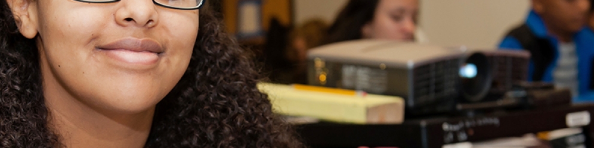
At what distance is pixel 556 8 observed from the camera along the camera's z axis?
3468 mm

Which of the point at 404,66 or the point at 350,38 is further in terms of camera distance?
the point at 350,38

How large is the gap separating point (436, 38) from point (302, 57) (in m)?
1.28

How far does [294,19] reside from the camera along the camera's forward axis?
664cm

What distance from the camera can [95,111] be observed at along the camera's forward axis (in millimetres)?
1007

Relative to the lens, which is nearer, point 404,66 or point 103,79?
point 103,79

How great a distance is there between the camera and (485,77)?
151 centimetres

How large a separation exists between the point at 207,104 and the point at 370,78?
1.30 ft

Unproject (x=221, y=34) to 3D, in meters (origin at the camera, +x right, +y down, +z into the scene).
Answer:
(-0.10, -0.05, 1.20)

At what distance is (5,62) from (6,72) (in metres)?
0.02

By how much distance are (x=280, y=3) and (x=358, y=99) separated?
213 inches

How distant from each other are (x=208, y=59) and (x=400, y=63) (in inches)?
14.6

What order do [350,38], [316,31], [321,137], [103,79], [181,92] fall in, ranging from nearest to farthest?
[103,79] → [181,92] → [321,137] → [350,38] → [316,31]

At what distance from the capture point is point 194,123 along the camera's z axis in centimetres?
115

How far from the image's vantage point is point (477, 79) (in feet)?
4.96

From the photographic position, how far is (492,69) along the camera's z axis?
1.53m

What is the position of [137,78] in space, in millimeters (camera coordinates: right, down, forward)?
(-172, 5, 949)

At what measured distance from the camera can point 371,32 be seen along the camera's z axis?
3.35 m

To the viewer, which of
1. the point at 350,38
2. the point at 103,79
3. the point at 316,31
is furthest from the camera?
the point at 316,31

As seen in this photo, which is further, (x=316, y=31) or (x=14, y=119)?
(x=316, y=31)

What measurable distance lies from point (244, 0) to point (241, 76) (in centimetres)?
590

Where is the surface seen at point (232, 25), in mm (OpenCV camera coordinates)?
(-528, -399, 7242)

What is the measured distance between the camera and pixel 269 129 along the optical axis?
3.92 ft
